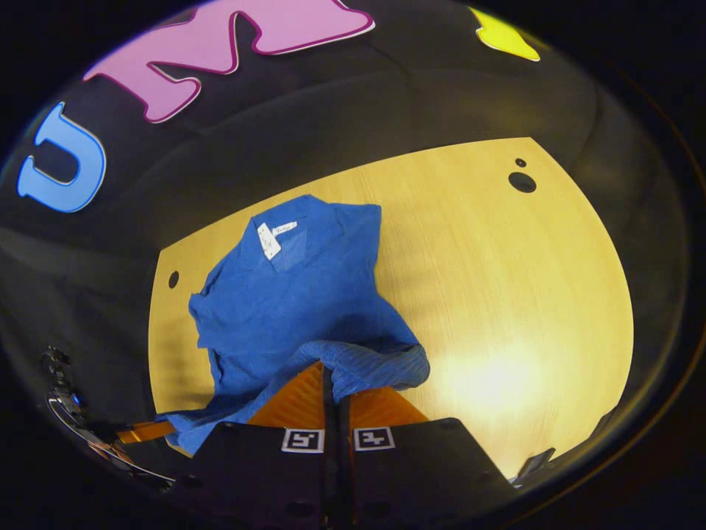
How far does the surface at [161, 126] lie from the point of view of this shot, in millimetres?
Answer:
roughly 217 mm
Is a wooden table in the frame? (yes/no)
Answer:
yes
Does this frame include the shirt? (yes/no)
Answer:
yes
how far away is the surface at [235, 180] from the camera in this shot
Measure in millimetres.
Answer:
roughly 422 mm
